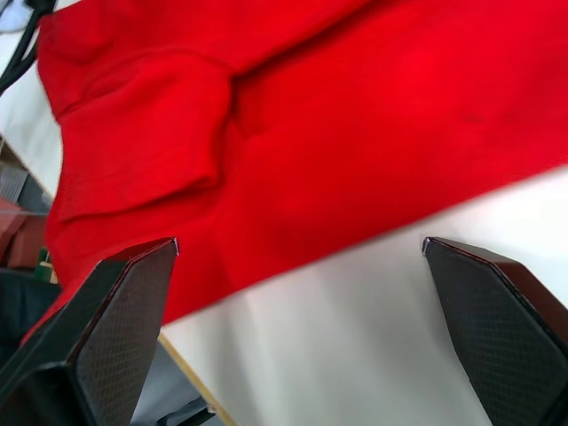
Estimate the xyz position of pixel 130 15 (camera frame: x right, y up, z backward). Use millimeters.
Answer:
(-91, 114, -202)

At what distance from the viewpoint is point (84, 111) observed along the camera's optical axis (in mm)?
182

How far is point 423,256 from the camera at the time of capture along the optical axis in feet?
0.340

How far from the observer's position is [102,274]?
0.228ft

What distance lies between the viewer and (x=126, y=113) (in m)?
0.173

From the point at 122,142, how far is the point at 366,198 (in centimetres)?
12.0

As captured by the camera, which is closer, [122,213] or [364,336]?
[364,336]

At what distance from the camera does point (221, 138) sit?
0.480ft

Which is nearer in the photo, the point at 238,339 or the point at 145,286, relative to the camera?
the point at 145,286

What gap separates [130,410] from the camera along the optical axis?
7.0 centimetres

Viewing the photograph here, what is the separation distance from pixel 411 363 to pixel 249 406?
5.9 cm

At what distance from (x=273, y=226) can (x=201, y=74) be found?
0.078 meters

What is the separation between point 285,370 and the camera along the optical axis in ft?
0.388

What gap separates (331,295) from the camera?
0.116 metres

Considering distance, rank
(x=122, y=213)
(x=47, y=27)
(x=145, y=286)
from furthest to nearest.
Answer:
(x=47, y=27) → (x=122, y=213) → (x=145, y=286)

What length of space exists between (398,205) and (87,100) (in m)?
0.179

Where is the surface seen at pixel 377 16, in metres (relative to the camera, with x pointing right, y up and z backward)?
(0.033, 0.069, -0.124)

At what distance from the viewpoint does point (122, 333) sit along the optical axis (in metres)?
0.067

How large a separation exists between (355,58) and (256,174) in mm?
57

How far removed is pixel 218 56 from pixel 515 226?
0.425 ft

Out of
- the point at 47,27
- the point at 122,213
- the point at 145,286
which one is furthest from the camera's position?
the point at 47,27

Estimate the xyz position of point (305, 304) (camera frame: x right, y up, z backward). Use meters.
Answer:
(0.007, -0.033, -0.120)

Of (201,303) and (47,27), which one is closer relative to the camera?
(201,303)
